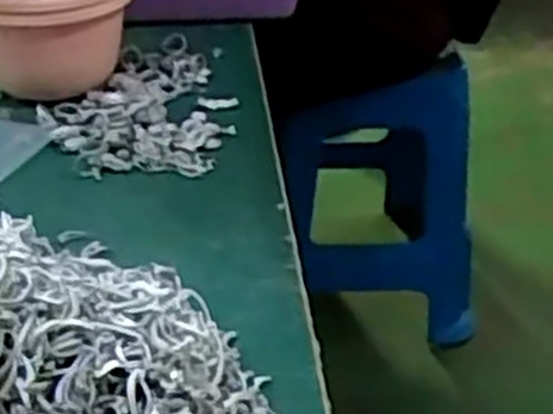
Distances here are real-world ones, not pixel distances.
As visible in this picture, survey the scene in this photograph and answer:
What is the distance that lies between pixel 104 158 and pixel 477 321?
1010 mm

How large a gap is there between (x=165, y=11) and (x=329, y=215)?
3.226 ft

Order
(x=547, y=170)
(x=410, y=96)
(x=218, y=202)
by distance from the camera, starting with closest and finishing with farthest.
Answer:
(x=218, y=202)
(x=410, y=96)
(x=547, y=170)

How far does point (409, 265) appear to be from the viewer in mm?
1534

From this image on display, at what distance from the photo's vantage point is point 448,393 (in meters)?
1.486

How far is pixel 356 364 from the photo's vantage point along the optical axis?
1497 mm

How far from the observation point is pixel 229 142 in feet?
2.387

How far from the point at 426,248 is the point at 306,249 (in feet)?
0.694

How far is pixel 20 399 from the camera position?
0.387m

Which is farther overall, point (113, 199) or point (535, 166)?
point (535, 166)

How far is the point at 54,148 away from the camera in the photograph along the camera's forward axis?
2.325ft

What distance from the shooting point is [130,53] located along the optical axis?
82.8 cm

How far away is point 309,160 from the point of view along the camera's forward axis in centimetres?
143.2

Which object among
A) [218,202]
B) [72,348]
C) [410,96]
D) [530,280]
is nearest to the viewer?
[72,348]

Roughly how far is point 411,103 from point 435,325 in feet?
1.256

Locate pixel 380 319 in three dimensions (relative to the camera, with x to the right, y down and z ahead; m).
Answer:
(0.171, 0.185, 1.530)

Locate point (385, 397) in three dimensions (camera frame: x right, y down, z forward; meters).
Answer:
(0.174, 0.304, 1.479)

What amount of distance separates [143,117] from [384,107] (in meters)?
0.737

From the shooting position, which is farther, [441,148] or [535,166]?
[535,166]

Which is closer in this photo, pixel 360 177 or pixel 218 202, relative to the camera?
pixel 218 202

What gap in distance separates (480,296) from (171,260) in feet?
3.554

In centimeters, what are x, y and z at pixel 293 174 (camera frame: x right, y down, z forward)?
(2.6, -4.9, 142.0)

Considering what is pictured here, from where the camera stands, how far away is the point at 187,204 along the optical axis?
0.652 meters
